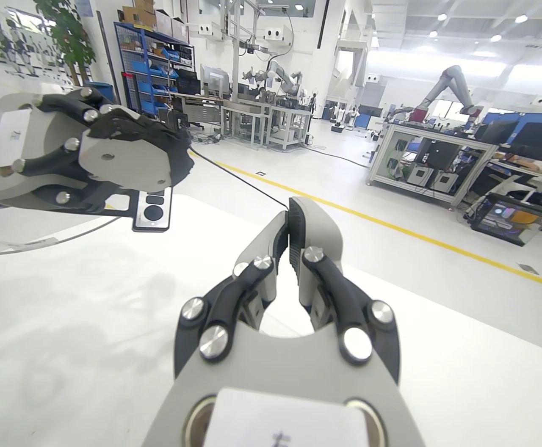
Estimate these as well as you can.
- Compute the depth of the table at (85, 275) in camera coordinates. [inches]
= 12.3
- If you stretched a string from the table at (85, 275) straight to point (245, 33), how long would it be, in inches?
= 199.1
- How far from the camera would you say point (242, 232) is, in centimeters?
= 49.8
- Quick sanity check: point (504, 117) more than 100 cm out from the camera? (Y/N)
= Y
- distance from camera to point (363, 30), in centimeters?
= 508.2
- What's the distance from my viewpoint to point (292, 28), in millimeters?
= 4894
